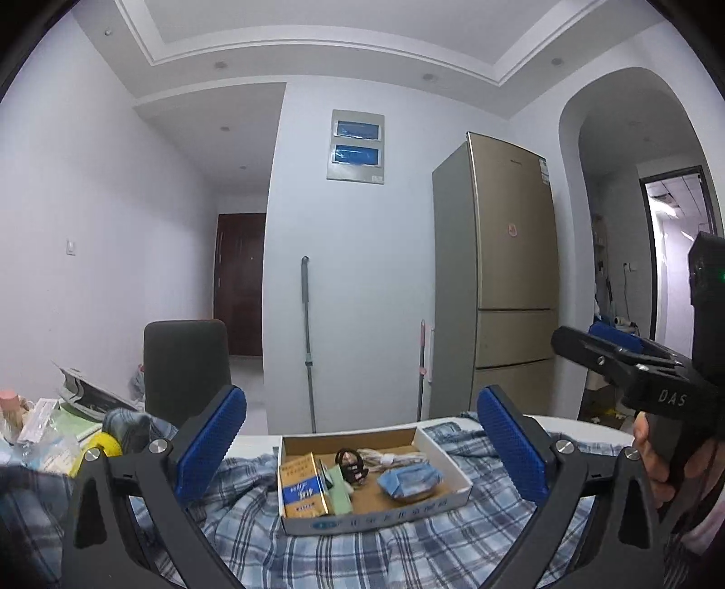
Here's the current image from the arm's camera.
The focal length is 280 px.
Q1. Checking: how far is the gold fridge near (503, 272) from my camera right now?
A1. 109.2 centimetres

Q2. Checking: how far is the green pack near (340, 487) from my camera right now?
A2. 29.4 centimetres

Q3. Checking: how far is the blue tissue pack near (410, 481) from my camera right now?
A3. 30.6 centimetres

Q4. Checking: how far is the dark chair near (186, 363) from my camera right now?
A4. 88.8 centimetres

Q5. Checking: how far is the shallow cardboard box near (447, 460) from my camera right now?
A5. 35.7 centimetres

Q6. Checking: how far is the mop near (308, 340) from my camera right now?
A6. 144.2 centimetres

